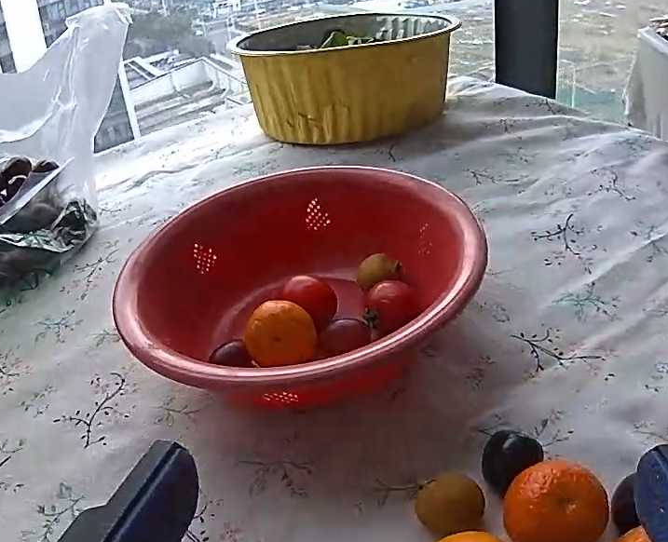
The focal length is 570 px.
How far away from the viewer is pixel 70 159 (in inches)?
17.32

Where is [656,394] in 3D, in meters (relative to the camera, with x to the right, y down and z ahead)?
(0.157, 0.061, 0.246)

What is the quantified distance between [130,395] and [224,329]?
0.228ft

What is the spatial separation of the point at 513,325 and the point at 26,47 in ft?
2.175

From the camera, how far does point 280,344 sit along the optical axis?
29.1 cm

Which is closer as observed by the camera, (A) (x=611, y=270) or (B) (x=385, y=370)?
(B) (x=385, y=370)

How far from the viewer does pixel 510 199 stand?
0.429 metres

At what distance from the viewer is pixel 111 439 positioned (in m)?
0.281

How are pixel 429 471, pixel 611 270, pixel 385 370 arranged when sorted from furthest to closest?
pixel 611 270
pixel 385 370
pixel 429 471

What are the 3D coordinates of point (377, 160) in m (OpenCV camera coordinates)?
(0.038, -0.100, 0.515)

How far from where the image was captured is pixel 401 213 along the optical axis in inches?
13.80

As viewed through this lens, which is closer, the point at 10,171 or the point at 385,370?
the point at 385,370

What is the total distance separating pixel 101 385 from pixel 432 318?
0.662 feet

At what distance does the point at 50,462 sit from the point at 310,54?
38.4cm

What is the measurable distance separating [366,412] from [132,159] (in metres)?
0.451

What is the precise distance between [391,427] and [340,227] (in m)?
0.153

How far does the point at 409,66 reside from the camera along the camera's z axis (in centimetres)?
50.9

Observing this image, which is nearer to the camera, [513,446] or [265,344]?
[513,446]

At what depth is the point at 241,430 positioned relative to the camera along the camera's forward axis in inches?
10.91

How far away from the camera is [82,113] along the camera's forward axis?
0.452 meters

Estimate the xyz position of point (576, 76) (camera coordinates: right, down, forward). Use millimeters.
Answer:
(520, -435, 1137)

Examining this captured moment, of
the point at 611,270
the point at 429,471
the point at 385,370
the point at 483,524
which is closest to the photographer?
the point at 483,524

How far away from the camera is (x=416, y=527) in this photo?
21.7 centimetres
